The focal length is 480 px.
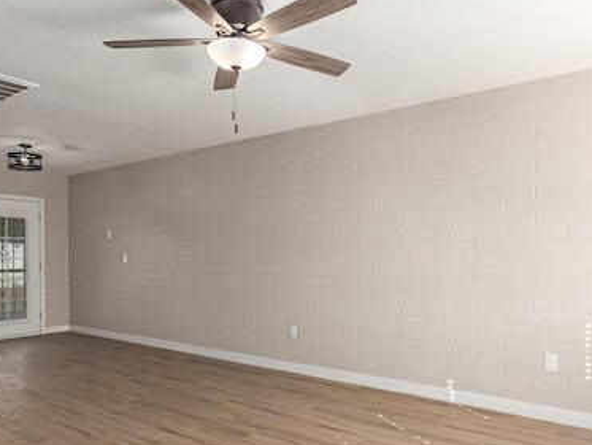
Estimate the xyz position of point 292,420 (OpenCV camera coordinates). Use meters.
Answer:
(-0.03, 1.56, 3.66)

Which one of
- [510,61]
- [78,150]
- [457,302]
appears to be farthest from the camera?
[78,150]

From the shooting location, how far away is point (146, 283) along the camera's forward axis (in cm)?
684

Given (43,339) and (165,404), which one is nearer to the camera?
(165,404)

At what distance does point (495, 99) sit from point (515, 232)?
1.12m

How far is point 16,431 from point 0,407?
0.72 m

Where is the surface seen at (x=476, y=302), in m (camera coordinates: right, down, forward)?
(1.54, 0.69, 4.09)

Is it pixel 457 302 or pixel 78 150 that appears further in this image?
pixel 78 150

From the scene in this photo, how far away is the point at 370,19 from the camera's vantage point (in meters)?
2.90

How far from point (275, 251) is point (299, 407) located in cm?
195

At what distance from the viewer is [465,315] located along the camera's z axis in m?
4.14

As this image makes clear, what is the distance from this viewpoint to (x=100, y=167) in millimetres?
7545

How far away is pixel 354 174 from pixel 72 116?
2.89m

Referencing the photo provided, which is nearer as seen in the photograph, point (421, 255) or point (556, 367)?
point (556, 367)

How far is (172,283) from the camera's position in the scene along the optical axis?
6507 millimetres

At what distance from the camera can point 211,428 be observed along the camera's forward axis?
137 inches

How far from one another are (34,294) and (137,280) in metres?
2.01

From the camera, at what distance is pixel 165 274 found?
659cm

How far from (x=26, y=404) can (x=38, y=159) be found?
3344 millimetres

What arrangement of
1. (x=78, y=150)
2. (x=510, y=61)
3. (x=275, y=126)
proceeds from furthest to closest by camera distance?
(x=78, y=150), (x=275, y=126), (x=510, y=61)

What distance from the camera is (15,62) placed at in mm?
3436

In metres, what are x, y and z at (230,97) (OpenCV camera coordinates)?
(-0.58, -1.08, 4.29)

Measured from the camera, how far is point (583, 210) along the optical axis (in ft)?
12.0
